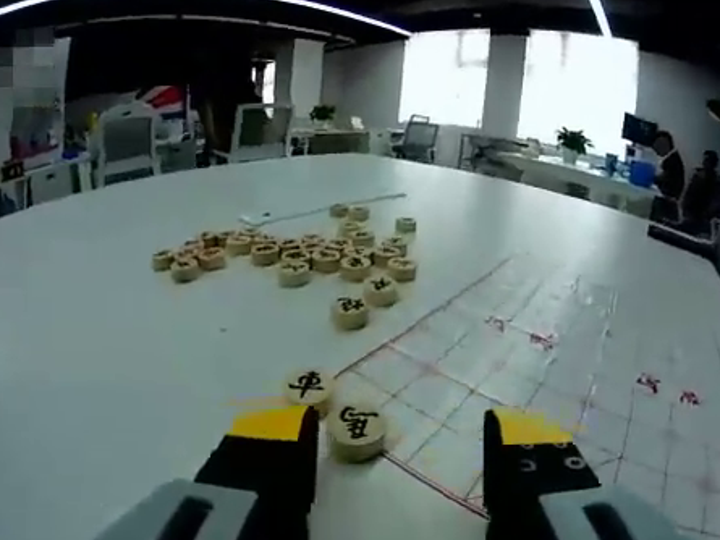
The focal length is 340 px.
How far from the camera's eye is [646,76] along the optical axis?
2.76m

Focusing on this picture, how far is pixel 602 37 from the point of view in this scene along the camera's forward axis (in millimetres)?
2992

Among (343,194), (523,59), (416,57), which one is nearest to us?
(343,194)

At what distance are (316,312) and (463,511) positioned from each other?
169 millimetres

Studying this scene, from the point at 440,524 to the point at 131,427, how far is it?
15.0cm

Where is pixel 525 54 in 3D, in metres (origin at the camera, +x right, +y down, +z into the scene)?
(2.407, -3.226, 3.910)

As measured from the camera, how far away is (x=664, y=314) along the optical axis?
0.23 metres

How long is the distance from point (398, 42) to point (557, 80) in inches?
118.88

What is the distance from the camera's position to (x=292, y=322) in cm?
23.1

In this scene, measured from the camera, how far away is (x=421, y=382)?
7.10 inches

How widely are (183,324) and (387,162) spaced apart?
3.084ft

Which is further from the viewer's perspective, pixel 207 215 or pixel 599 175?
pixel 599 175

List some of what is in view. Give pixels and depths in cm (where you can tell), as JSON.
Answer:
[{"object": "chessboard", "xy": [560, 371], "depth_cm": 18.2}, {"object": "big white table", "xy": [42, 354]}]

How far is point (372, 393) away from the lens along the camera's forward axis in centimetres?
17.2

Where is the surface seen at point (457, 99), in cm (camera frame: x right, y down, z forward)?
(153.2, -275.6, 486.5)

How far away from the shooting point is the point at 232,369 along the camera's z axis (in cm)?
18.4

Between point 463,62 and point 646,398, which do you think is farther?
point 463,62

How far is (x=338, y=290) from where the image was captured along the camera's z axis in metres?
0.28
